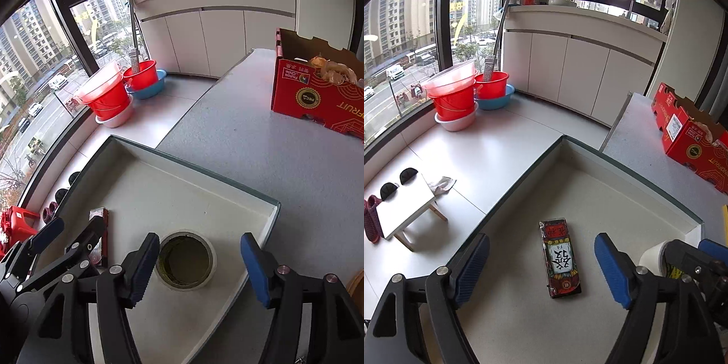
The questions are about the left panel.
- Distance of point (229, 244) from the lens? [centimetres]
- 14.1 cm from the camera.
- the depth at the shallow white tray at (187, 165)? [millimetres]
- Somewhere near 155 mm.
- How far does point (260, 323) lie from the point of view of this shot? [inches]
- It's 4.0 in away.
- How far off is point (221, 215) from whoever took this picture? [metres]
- Depth: 0.156 m.
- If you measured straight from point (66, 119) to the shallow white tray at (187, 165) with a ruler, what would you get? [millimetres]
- They're about 1421 mm apart.
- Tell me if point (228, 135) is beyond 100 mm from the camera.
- yes
